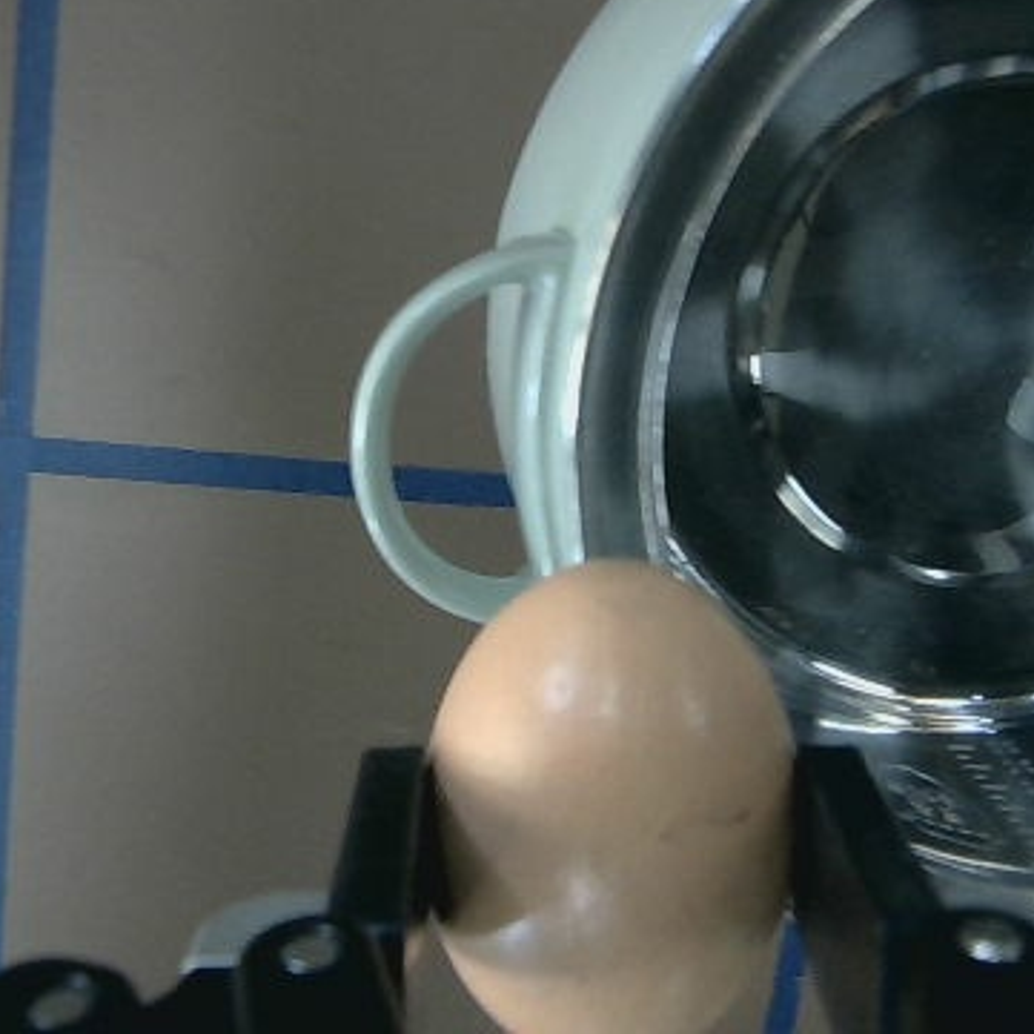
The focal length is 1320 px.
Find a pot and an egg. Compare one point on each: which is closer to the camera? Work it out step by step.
Pot: at (946, 276), depth ≈ 33.7 cm
Egg: at (608, 749), depth ≈ 13.9 cm
Depths: 13.9 < 33.7
Closer to the camera: egg
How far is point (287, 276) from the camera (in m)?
0.35
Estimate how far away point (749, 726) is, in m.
0.14
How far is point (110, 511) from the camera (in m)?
0.36
